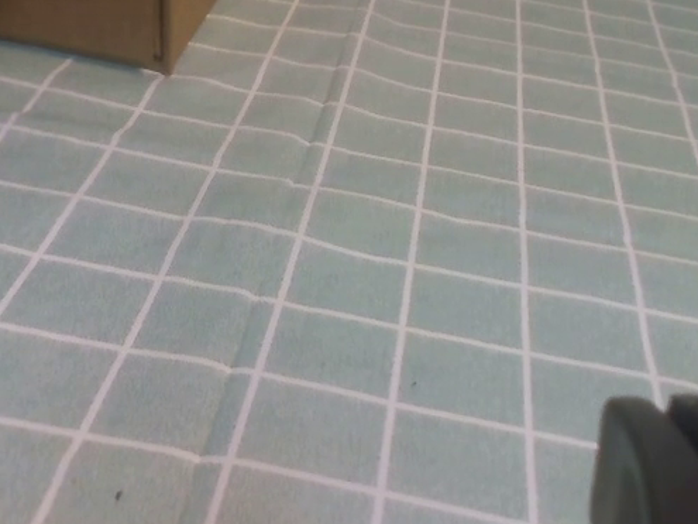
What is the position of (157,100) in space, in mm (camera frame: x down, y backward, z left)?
(-79, -422, 94)

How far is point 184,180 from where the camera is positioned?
0.374m

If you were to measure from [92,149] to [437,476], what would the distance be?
21.8cm

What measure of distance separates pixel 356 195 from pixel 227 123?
80 mm

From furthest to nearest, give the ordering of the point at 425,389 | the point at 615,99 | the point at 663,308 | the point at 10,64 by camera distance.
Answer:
1. the point at 615,99
2. the point at 10,64
3. the point at 663,308
4. the point at 425,389

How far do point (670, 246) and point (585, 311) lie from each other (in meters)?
0.071

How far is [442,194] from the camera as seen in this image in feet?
1.292

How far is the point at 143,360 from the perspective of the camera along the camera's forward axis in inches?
11.31

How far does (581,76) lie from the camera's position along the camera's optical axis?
1.683 feet

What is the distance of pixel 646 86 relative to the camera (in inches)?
20.25

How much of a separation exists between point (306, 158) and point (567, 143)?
0.142 metres

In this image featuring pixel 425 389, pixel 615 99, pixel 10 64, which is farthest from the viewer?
pixel 615 99

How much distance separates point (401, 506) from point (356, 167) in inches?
7.40

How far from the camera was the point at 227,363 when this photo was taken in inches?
11.50

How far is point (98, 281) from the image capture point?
0.316 meters

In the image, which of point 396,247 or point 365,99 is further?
point 365,99

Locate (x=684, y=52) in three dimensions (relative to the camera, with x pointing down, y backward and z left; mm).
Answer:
(-135, -564, -216)

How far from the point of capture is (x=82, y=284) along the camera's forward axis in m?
0.313

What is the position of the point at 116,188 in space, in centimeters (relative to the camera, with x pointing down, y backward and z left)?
(-3.1, -36.2, 9.9)

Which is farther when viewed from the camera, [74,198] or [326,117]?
[326,117]

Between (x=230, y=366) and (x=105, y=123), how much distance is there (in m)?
0.164

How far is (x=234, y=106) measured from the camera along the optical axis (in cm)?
42.9

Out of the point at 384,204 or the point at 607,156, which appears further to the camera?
the point at 607,156
